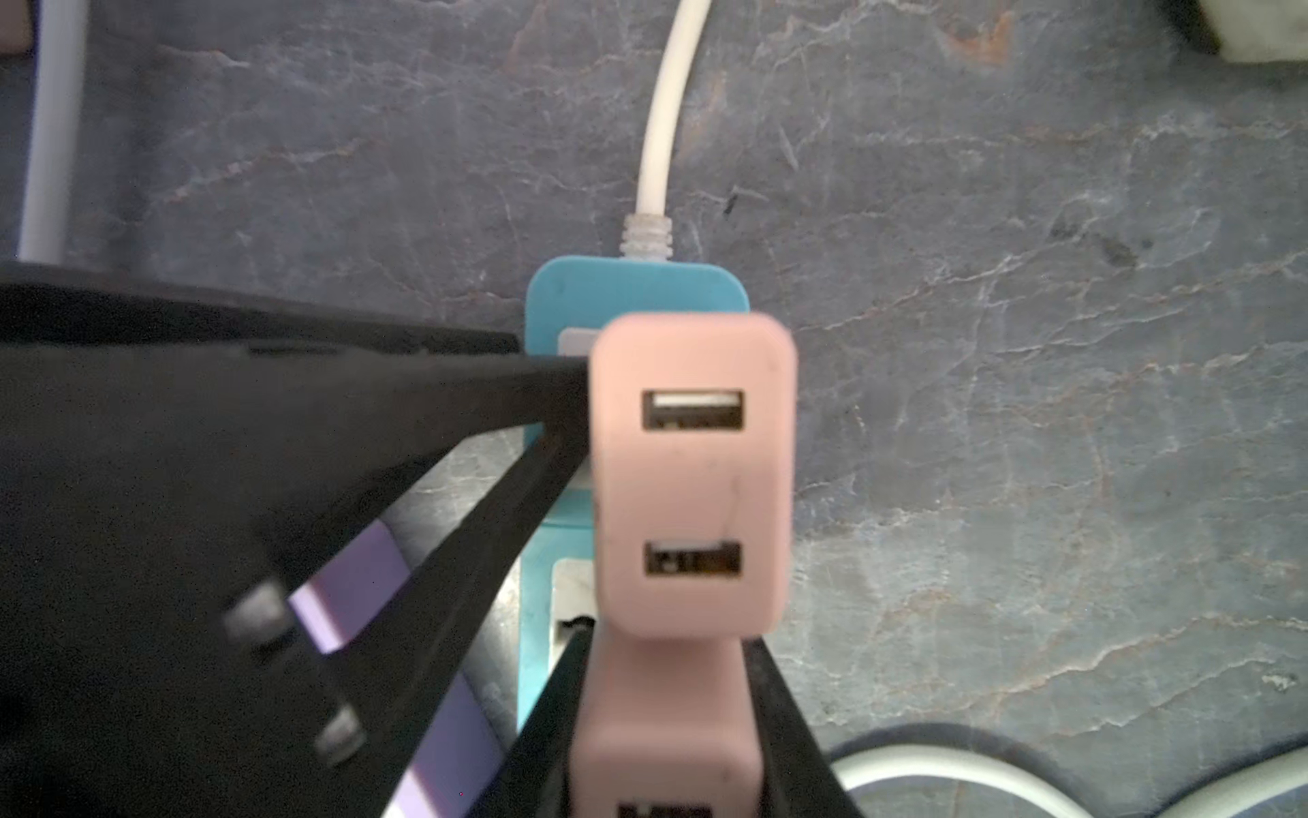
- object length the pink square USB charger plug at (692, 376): 3.9 cm
